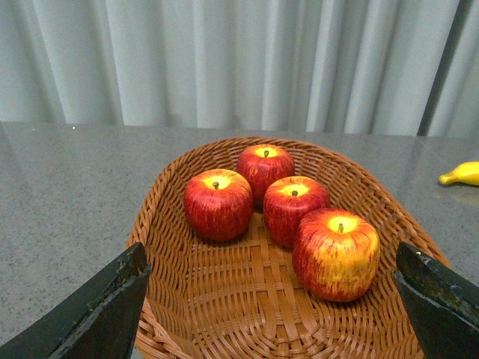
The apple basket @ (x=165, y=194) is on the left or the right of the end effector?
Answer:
left
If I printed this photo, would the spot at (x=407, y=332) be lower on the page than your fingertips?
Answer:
yes
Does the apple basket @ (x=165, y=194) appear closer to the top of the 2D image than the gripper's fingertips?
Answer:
yes
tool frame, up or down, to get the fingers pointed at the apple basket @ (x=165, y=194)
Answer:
down
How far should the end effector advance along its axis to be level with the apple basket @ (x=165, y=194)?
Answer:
17.8 cm
